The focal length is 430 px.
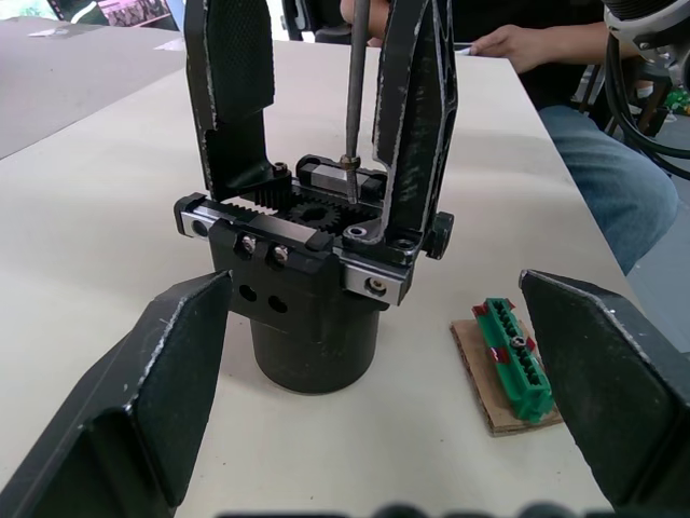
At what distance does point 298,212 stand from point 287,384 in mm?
62

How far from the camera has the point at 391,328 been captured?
0.172 metres

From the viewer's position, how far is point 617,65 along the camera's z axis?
11.29 inches

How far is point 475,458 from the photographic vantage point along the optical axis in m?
0.129

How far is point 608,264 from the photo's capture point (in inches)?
8.19

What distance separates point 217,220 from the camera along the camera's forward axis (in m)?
0.118

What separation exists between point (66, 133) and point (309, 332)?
0.311m

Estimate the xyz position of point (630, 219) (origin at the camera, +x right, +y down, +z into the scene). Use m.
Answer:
(0.451, -0.058, 0.668)

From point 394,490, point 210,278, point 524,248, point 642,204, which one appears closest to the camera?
point 210,278

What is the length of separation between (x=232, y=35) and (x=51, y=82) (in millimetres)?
424

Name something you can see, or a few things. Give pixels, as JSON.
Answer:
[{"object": "screw", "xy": [347, 161]}]

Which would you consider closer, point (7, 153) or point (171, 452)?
point (171, 452)

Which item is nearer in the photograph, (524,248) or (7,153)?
(524,248)

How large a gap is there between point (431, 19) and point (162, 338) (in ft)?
0.249

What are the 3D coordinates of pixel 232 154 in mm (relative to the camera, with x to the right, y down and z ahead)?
(-35, -31, 129)

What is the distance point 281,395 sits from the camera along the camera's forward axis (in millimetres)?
149

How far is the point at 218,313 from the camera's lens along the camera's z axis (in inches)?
3.81

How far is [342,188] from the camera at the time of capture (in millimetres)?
141
